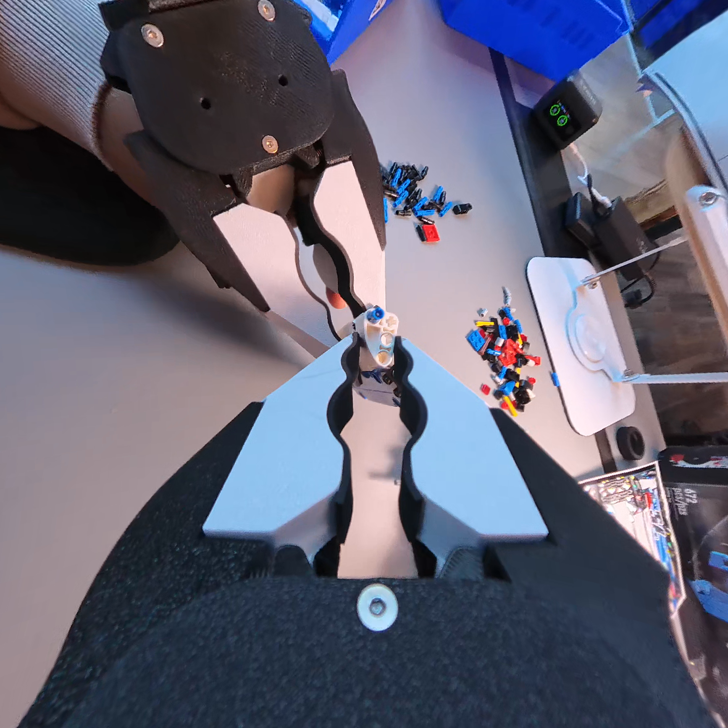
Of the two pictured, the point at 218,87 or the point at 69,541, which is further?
the point at 69,541

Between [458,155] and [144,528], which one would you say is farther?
[458,155]

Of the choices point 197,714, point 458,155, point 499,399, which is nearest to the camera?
point 197,714

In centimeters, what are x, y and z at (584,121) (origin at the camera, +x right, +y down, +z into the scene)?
(31.2, -34.2, 46.9)

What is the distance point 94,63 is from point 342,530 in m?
0.276

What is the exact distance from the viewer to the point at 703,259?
0.287m

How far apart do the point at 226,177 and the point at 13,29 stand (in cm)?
10.8

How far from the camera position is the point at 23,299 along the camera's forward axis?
19.0 centimetres

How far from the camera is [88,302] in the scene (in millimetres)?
203

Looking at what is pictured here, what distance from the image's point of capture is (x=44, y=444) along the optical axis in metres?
0.180

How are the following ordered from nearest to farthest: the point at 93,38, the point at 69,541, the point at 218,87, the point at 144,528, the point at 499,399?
the point at 144,528, the point at 218,87, the point at 93,38, the point at 69,541, the point at 499,399

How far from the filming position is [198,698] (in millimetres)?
42

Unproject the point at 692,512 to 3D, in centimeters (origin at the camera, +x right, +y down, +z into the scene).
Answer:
(40.9, 18.5, 39.6)

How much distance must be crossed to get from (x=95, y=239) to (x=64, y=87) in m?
0.068

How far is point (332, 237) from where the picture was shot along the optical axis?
15.4 centimetres

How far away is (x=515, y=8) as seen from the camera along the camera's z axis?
0.427 metres

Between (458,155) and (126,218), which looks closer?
(126,218)

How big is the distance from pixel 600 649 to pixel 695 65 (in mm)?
455

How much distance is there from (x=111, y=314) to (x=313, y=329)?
134 millimetres

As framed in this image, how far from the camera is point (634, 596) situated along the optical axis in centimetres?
5.2

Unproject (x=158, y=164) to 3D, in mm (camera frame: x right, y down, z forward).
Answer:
(-72, -70, 124)

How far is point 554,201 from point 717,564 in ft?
1.639

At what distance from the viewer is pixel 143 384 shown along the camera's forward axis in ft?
0.675
